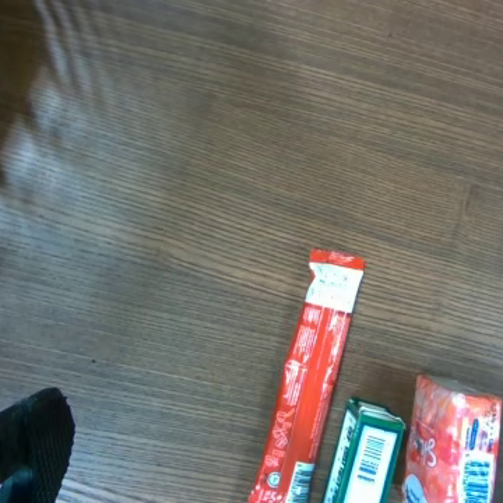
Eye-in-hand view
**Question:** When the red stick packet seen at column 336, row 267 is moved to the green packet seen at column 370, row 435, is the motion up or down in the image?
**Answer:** Down

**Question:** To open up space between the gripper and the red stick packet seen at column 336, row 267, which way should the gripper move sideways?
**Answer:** Left

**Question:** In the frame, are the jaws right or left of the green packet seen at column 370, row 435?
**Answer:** Left

